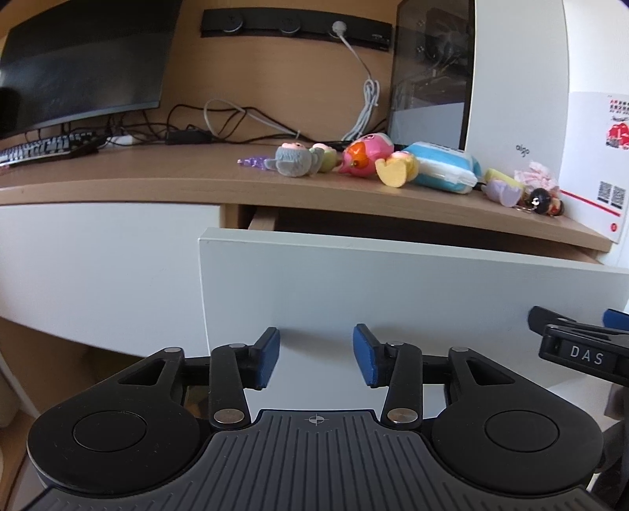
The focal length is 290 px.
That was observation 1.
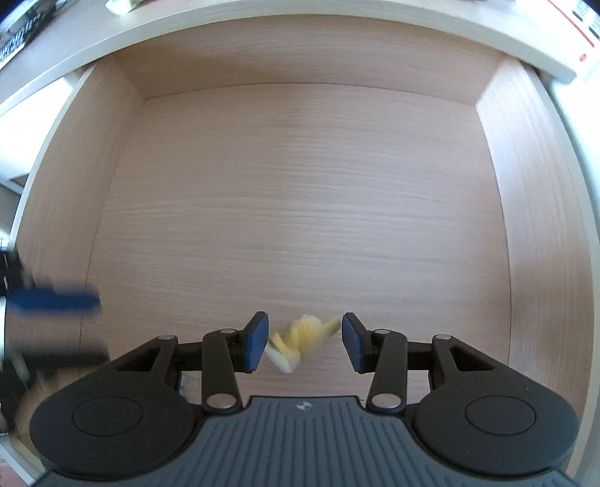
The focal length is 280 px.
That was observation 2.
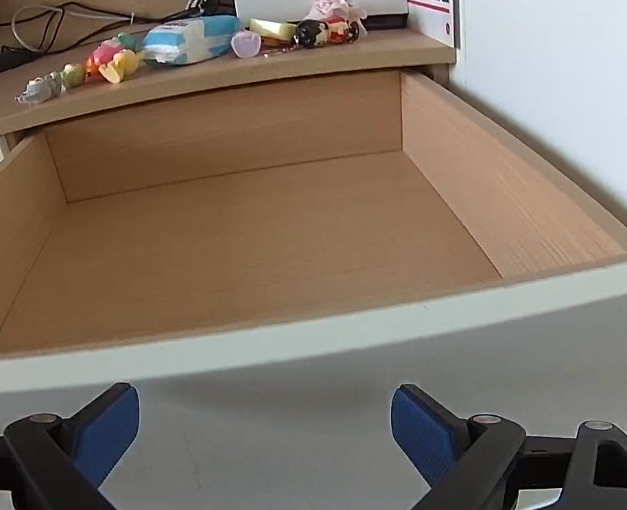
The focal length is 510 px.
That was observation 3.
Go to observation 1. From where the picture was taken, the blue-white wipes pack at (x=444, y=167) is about 0.259 m away.
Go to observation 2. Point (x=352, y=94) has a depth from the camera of 0.218 m.
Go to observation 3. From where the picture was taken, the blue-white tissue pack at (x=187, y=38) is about 0.474 m away.
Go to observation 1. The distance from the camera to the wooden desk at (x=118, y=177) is 0.179 m.
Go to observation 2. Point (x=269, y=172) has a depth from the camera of 0.209 m.
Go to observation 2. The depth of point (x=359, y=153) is 0.209 m.
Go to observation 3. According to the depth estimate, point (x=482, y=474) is 0.072 m from the camera.
